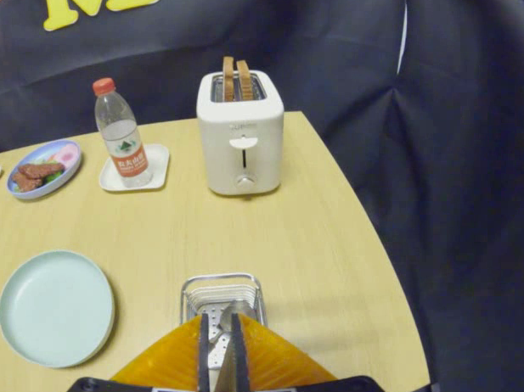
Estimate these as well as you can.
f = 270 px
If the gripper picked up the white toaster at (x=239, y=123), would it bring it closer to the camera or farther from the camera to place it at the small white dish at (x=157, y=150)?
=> farther
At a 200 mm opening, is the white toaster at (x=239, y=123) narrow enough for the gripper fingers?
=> yep
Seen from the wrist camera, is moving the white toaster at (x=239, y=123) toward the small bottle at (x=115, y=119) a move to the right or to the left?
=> left
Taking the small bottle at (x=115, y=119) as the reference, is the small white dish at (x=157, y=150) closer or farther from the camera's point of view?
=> farther
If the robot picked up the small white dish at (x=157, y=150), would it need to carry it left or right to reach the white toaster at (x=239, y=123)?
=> right
